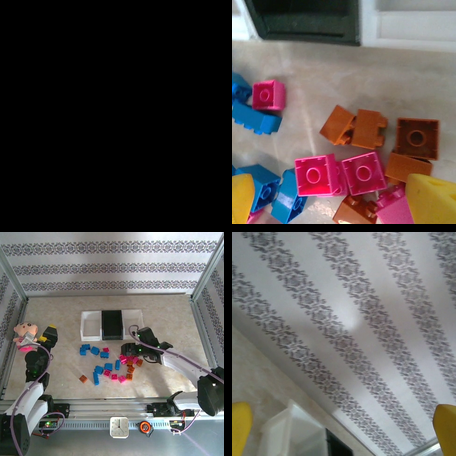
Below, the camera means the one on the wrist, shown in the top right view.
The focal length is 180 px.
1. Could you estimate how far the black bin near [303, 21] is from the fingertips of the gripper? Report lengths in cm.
15.9
